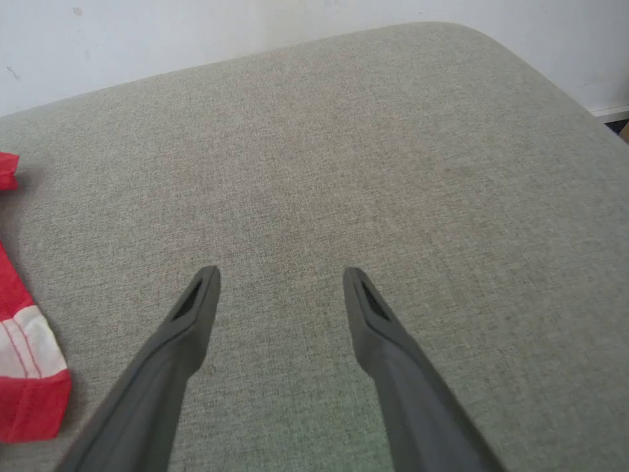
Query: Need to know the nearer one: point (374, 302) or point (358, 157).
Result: Point (374, 302) is nearer.
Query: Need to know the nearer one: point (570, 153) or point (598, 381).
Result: Point (598, 381) is nearer.
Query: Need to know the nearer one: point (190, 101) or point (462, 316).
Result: Point (462, 316) is nearer.
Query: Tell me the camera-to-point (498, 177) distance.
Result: I'd estimate 0.208 m.
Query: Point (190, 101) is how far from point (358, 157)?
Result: About 0.163 m, straight-line.
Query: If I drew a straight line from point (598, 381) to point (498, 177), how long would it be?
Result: Roughly 0.120 m in a straight line.
